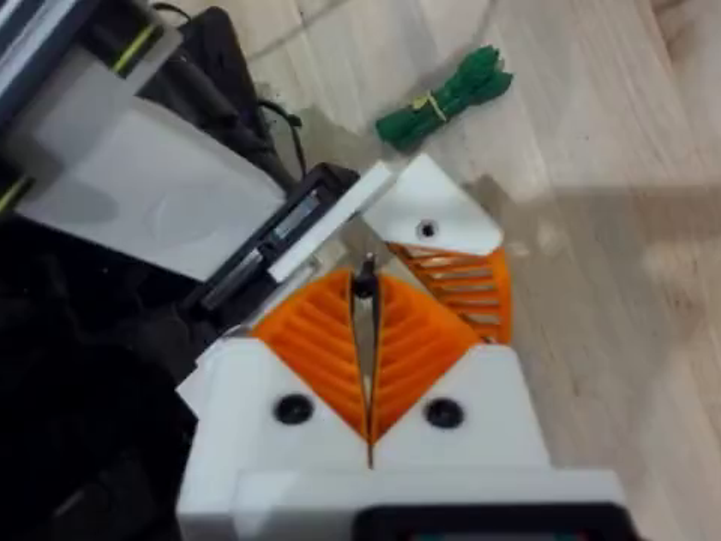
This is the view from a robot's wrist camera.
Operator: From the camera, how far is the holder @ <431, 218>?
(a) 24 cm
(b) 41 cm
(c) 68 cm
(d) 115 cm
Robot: a
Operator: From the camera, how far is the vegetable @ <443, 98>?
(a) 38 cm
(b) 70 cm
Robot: a
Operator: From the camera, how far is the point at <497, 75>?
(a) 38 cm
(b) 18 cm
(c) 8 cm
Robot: a
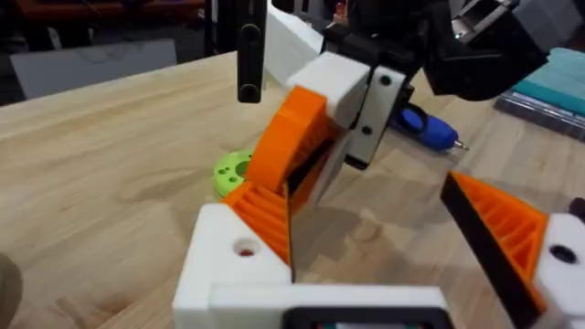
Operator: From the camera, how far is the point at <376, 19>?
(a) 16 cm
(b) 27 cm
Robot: b
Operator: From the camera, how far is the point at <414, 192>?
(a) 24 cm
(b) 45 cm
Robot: b
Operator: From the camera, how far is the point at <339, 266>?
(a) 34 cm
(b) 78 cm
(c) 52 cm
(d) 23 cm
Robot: a
